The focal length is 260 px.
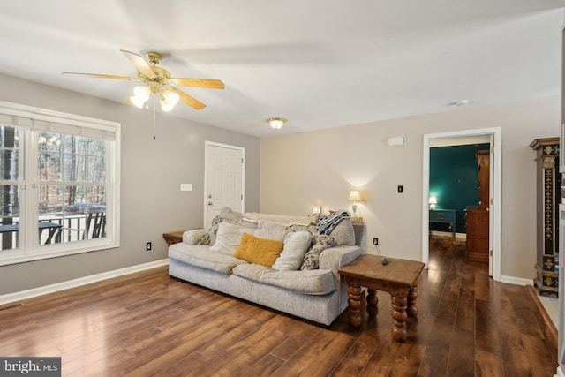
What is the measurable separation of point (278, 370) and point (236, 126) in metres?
4.12

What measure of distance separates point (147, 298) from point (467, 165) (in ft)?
24.6

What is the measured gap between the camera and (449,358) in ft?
6.21

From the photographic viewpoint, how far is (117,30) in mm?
2010

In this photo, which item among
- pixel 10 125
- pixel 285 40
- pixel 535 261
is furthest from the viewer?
pixel 535 261

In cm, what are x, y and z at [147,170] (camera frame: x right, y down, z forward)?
(-204, -27, 399)

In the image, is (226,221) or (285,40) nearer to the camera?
(285,40)

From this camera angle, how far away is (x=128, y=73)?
2.77 m

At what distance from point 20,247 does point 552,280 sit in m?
6.02

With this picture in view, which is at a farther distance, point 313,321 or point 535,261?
point 535,261

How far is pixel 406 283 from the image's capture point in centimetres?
201

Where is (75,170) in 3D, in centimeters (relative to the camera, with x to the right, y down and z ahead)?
(-267, -23, 339)

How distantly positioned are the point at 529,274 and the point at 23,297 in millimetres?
6068

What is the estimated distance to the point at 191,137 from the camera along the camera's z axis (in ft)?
15.0

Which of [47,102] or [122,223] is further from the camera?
[122,223]

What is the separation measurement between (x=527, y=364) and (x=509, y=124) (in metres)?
3.02

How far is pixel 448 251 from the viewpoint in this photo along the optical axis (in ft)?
17.1

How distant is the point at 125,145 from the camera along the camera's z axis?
12.3 ft

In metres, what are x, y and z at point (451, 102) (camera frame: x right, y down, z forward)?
(2.30, -1.17, 3.58)

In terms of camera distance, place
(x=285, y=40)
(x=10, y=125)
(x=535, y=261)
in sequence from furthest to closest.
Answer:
(x=535, y=261), (x=10, y=125), (x=285, y=40)

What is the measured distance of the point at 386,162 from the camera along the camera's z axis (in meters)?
4.50

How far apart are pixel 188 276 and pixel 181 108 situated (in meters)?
2.41

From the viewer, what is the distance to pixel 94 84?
3.05 metres
